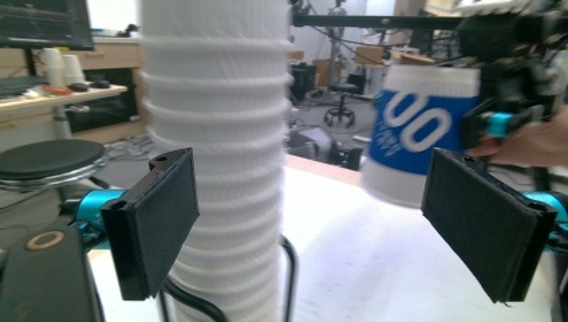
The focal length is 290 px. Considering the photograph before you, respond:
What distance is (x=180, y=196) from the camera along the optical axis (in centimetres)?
8.7

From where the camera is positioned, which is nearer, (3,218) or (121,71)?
(3,218)

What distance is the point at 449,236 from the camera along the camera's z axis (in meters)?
0.087

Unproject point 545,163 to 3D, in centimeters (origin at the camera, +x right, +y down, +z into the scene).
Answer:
(25.1, 0.2, 27.7)

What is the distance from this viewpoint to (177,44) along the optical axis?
0.121m

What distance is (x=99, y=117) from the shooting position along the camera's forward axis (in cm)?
235.4

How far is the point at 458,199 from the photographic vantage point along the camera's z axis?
8.3 cm

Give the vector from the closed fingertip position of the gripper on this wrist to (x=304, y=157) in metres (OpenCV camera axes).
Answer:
(0.134, -0.029, 1.935)

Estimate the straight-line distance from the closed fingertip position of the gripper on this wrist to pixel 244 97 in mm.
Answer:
49

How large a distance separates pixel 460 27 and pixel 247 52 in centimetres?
21.1

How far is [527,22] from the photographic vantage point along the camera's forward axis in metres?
0.217

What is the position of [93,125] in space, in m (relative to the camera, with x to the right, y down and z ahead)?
(-1.540, -0.284, 2.326)

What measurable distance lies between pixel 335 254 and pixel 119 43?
2586 mm

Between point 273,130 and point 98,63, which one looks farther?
point 98,63

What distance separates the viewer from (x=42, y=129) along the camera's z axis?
150.5 centimetres

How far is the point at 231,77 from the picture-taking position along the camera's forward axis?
0.127 metres

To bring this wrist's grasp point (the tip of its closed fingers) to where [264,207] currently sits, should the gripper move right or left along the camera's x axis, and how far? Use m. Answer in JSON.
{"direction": "left", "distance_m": 0.021}

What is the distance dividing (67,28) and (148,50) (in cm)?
184.6

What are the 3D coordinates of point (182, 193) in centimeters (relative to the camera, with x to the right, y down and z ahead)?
(-3.1, 1.0, 9.0)

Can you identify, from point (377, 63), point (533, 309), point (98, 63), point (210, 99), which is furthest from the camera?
point (377, 63)

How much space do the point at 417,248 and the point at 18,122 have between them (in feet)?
6.020

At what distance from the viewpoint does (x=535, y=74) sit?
20.9 centimetres

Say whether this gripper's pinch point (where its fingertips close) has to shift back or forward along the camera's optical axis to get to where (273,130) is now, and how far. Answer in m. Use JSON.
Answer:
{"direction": "forward", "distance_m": 0.037}

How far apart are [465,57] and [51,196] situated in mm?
2065

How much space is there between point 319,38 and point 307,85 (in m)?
0.764

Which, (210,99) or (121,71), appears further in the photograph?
(121,71)

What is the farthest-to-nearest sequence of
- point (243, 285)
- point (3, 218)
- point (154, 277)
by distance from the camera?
point (3, 218) > point (243, 285) > point (154, 277)
